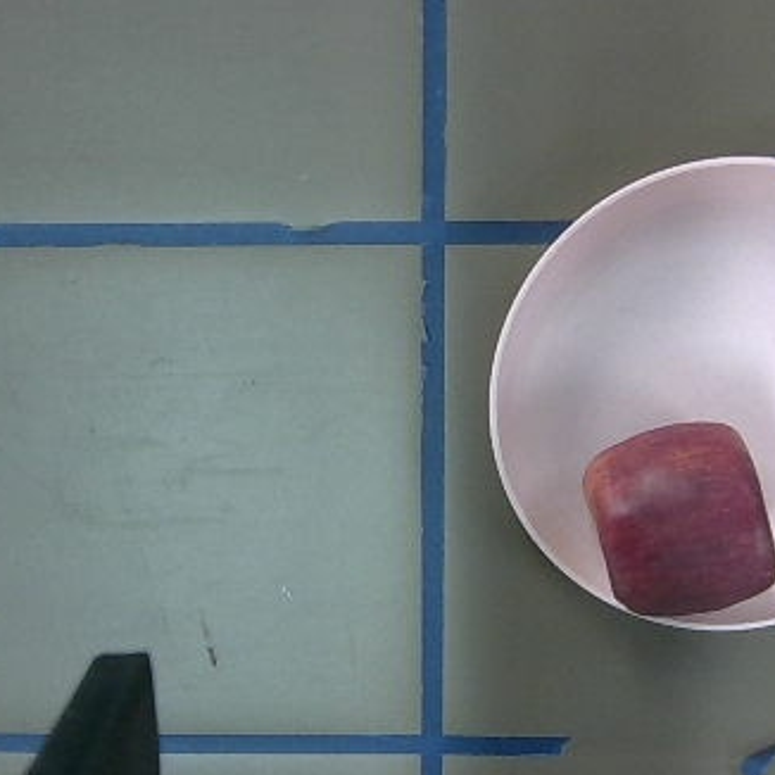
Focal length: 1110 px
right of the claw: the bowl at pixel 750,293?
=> Yes.
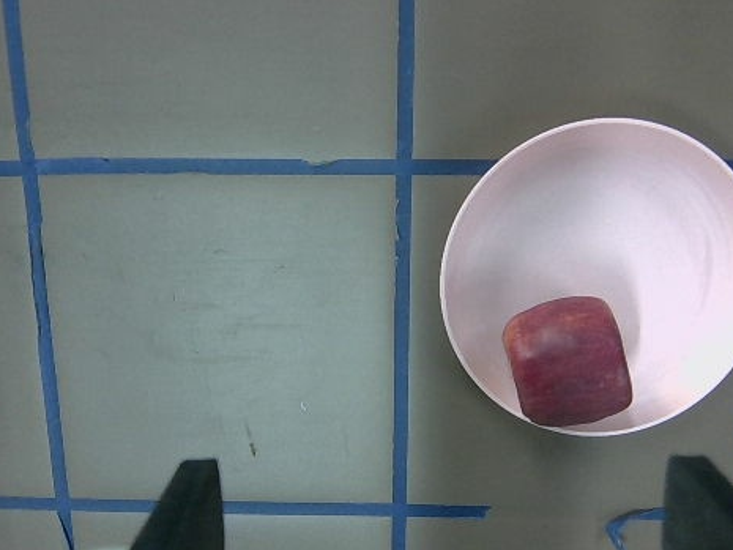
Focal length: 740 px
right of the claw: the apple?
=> Yes.
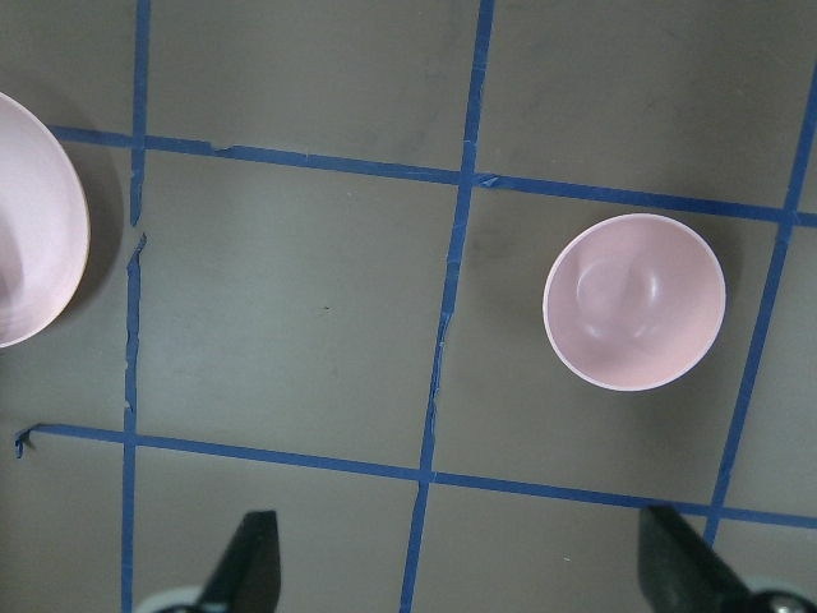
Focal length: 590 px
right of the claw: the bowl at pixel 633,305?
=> Yes.
